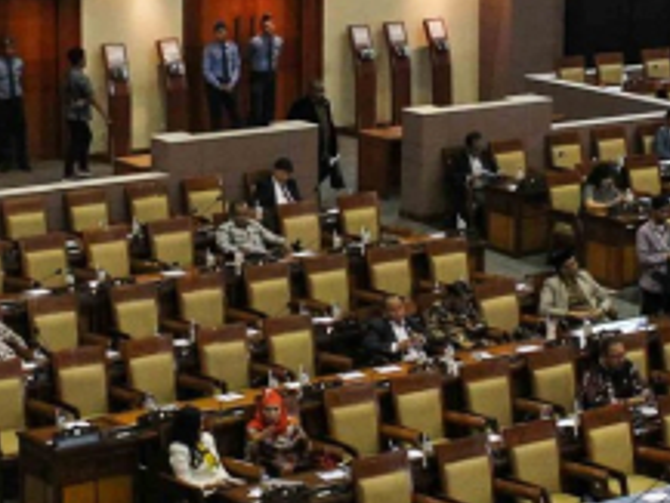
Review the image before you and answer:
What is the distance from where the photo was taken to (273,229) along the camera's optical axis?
19039 millimetres

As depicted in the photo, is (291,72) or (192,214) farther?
(291,72)

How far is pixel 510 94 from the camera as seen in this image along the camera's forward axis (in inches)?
1029

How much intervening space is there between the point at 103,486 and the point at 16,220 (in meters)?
5.08

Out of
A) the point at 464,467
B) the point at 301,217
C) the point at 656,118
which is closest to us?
the point at 464,467

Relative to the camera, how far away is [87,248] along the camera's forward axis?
699 inches

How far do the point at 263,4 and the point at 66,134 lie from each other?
9.79 ft

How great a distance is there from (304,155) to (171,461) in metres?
7.51

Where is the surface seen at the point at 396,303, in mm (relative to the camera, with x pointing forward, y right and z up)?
(15998, 388, -331)

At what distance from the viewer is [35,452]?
1391 centimetres

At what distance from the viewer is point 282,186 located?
19696 millimetres

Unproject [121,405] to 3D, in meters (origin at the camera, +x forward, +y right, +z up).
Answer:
(14.93, -1.26, -0.92)

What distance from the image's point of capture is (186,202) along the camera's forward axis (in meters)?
19.7

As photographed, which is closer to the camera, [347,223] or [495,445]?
[495,445]

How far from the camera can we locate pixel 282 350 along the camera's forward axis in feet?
51.7

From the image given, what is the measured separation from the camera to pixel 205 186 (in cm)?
1975

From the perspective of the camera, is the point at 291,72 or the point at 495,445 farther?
the point at 291,72

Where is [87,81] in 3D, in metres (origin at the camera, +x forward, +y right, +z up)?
(22.81, -2.24, 1.54)

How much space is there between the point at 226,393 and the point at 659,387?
2.62 metres

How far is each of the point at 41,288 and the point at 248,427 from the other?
357 cm

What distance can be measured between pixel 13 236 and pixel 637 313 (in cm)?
469

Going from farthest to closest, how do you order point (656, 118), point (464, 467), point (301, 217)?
point (656, 118), point (301, 217), point (464, 467)

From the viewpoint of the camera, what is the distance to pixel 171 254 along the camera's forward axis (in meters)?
18.1
